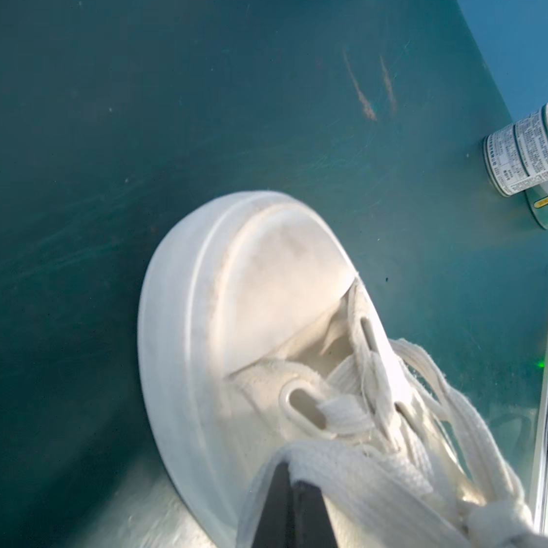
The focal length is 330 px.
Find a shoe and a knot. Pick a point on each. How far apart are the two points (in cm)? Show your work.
Shoe: at (275, 373), depth ≈ 11.6 cm
Knot: at (506, 522), depth ≈ 8.5 cm
Difference across the image ≈ 6.8 cm
Depth difference = 11.6 - 8.5 = 3.1 cm
Distance = sqrt(difference across the image^2 + depth difference^2) = sqrt(6.8^2 + 3.1^2) = 7.5 cm
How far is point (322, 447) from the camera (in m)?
0.087
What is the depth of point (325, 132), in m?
0.211
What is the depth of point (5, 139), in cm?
11.1
